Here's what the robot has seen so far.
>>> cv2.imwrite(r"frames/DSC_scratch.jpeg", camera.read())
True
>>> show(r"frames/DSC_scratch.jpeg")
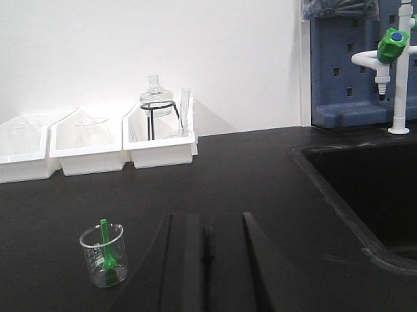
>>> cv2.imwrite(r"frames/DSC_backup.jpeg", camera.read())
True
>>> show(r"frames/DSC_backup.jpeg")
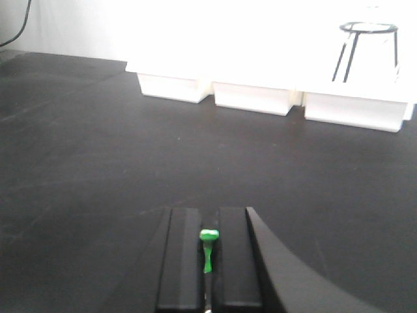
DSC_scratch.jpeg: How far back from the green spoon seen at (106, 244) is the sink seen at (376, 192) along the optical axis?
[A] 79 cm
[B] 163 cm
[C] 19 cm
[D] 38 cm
[D] 38 cm
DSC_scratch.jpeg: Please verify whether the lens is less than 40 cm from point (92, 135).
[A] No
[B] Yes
[A] No
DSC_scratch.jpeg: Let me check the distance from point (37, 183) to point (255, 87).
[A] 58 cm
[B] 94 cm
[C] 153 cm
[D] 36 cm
[A] 58 cm
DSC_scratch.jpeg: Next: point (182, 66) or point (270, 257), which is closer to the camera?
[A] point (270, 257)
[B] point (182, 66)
[A] point (270, 257)
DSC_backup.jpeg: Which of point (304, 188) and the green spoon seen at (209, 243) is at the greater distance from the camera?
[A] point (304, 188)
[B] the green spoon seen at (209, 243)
[A] point (304, 188)
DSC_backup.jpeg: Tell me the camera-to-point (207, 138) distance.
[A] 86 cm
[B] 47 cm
[B] 47 cm
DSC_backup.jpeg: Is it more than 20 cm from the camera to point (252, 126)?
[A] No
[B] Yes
[B] Yes
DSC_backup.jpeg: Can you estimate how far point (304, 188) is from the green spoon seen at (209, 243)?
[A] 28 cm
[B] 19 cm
[A] 28 cm
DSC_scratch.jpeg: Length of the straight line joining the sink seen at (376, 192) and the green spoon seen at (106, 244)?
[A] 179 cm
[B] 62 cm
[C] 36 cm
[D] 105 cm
[B] 62 cm
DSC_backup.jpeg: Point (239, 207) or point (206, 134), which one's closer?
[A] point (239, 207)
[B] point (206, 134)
[A] point (239, 207)
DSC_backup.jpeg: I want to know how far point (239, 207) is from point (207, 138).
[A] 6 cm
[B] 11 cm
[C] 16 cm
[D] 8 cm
[C] 16 cm
